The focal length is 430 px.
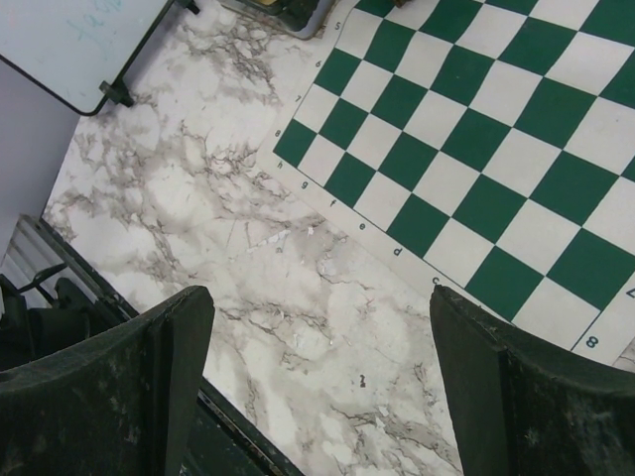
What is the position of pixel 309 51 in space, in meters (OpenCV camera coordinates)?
(-0.008, -0.179, 0.413)

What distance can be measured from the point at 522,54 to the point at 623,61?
62mm

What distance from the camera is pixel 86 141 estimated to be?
2.081 ft

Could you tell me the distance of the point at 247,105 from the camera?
0.451 meters

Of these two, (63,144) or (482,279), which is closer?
(482,279)

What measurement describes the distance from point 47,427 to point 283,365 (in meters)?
0.316

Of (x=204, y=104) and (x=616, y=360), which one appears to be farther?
(x=204, y=104)

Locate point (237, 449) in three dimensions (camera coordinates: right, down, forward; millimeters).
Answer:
(-71, 189, 384)

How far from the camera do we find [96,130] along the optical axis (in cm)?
62.2

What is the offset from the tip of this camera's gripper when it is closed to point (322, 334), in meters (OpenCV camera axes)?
(0.004, 0.060, 0.204)

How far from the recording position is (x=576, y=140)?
0.874 feet

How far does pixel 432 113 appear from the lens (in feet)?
1.077

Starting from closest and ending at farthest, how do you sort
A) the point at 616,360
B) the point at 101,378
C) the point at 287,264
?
the point at 101,378 → the point at 616,360 → the point at 287,264

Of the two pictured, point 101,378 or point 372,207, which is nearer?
point 101,378

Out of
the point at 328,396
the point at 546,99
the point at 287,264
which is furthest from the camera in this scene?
the point at 287,264

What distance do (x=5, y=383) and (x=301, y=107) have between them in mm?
366

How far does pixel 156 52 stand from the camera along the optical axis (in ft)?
1.863

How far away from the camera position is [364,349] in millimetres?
330

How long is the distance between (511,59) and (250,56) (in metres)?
0.272

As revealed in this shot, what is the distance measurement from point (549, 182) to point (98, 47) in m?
0.540

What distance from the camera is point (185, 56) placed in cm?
52.9

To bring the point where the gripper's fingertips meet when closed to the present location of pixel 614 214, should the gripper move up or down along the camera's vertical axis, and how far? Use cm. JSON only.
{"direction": "up", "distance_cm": 3.4}

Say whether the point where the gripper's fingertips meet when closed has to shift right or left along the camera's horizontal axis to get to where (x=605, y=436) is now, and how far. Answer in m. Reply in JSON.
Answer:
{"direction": "right", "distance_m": 0.035}

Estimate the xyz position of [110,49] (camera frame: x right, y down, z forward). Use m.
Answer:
(-0.258, -0.236, 0.545)

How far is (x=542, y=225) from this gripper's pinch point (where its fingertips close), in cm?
19.0

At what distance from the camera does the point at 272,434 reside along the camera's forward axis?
36.6 centimetres

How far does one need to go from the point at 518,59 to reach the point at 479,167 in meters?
0.079
